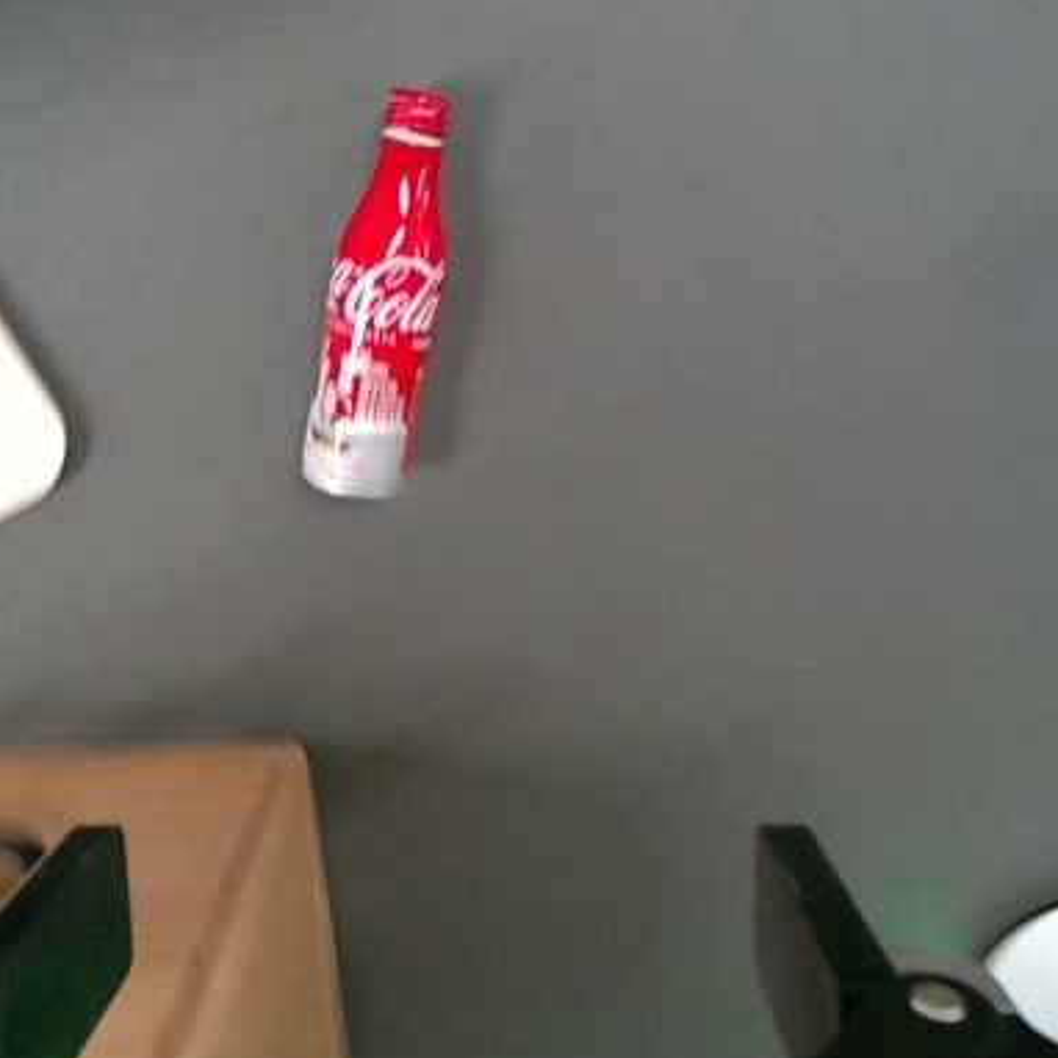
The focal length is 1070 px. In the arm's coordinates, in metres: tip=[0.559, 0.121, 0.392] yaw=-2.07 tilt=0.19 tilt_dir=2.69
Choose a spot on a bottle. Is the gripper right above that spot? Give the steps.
Bottle: pixel (372, 311)
Where the gripper would land: (471, 338)
Error right in the picture: about -0.042 m
Error up in the picture: about 0.025 m
Picture right, in the arm's axes = (cos(yaw), sin(yaw)) = (cos(-2.07), sin(-2.07)) = (-0.479, -0.878)
Picture up, in the arm's axes = (-sin(yaw), cos(yaw)) = (0.878, -0.479)
Move = error right * picture right + error up * picture up = -0.042 * (-0.479, -0.878) + 0.025 * (0.878, -0.479) = (0.042, 0.025) m
Goal = tip + move = (0.559, 0.121) + (0.042, 0.025) = (0.601, 0.146) m
Length of the move = sqrt(0.042^2 + 0.025^2) = 0.049 m
Lined up (within 0.02 m)? 0.049 >= 0.02, so no
